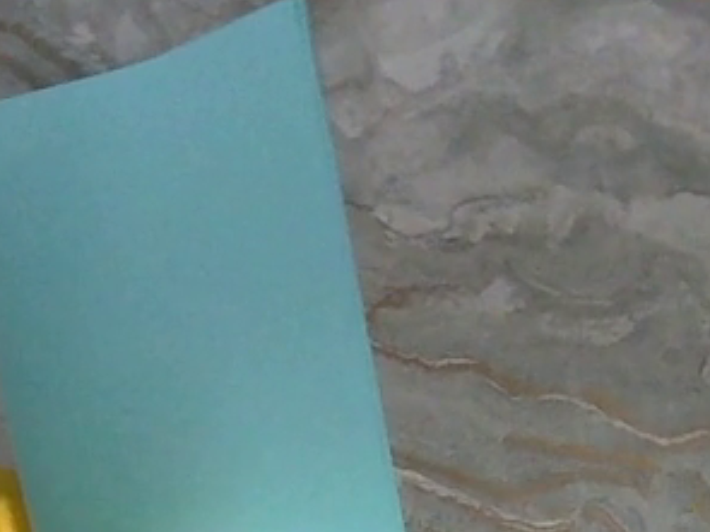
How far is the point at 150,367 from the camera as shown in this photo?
18.7 cm

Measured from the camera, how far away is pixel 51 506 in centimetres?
22.4

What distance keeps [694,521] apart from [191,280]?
3.86 inches

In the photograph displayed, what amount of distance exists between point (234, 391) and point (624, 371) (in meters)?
0.08

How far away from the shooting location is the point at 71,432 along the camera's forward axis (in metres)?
0.21

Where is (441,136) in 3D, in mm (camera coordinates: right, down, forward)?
(12, -18, 133)

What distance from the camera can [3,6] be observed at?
0.658ft

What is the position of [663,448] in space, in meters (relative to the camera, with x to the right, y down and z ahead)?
(0.039, 0.023, 0.116)

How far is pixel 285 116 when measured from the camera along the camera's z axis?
152 mm

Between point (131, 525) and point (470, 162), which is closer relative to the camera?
point (470, 162)

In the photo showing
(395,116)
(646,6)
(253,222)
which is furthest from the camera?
(253,222)

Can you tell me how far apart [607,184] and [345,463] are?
2.58 inches

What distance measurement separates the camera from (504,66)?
0.12m

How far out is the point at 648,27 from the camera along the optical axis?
111 mm

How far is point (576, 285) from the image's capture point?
12.2 cm

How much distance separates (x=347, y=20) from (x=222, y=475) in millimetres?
87

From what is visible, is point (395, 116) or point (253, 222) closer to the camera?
point (395, 116)

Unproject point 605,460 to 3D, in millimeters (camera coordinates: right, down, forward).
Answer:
(33, 26, 122)

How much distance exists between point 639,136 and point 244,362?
83mm

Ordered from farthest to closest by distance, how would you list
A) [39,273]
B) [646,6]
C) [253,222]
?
[39,273] → [253,222] → [646,6]

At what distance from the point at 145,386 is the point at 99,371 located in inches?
0.61

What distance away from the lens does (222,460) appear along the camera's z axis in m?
0.18

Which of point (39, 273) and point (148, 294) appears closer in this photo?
point (148, 294)
